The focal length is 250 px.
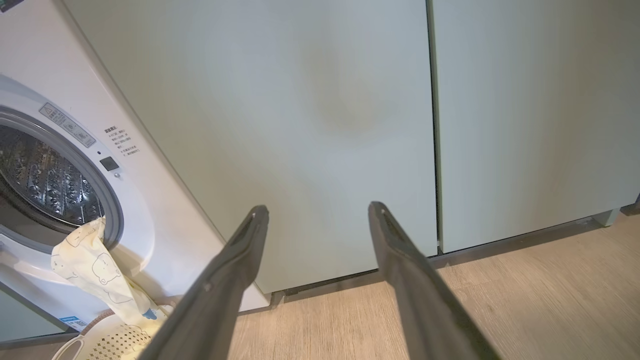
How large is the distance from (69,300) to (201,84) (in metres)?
0.678

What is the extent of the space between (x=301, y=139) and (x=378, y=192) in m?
0.170

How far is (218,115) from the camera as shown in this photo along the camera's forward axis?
0.344 m

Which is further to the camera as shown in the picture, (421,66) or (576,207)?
(576,207)

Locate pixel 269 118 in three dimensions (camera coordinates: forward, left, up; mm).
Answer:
(352, 71, 92)

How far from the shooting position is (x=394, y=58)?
0.323m

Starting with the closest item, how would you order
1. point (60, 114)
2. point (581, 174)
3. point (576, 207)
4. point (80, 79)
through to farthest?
point (80, 79) < point (60, 114) < point (581, 174) < point (576, 207)

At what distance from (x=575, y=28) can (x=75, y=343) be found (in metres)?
1.134

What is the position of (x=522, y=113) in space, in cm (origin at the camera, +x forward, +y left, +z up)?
(37.5, -32.6, 11.0)

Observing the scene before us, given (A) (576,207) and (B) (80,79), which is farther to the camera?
(A) (576,207)

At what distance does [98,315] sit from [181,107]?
25.88 inches

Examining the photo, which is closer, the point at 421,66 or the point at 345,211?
the point at 421,66

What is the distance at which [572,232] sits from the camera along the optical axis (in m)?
0.571

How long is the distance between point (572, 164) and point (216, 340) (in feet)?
2.049

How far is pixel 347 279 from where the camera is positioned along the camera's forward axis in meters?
0.642

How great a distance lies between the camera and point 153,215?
43.5 centimetres

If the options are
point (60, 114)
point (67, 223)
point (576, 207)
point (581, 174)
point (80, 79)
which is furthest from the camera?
point (67, 223)

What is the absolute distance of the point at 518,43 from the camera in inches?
12.60

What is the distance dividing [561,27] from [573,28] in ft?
0.067

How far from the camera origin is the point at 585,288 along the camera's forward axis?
464 mm

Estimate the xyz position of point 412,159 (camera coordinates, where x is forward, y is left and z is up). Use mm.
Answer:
(408, -158, 38)

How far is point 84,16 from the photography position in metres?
0.270

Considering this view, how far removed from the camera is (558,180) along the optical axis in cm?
44.6
